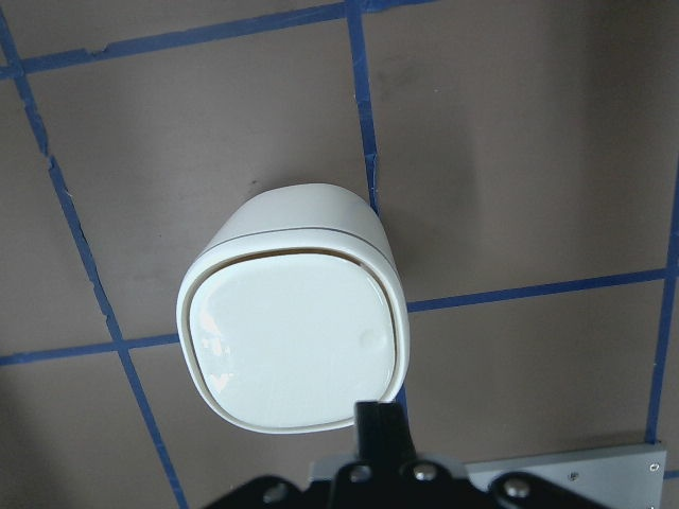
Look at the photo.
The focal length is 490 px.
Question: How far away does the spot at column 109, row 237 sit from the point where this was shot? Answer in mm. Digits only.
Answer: 398

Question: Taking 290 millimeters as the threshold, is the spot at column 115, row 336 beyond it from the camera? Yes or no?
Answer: Yes

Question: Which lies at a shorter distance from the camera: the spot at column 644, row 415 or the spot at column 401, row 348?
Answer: spot at column 401, row 348

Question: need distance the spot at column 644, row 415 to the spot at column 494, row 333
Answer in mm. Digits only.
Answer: 182

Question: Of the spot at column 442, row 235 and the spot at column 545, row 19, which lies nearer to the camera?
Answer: spot at column 545, row 19

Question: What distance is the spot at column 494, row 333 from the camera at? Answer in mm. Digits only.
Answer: 435

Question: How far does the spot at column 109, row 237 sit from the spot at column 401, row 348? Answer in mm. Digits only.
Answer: 261

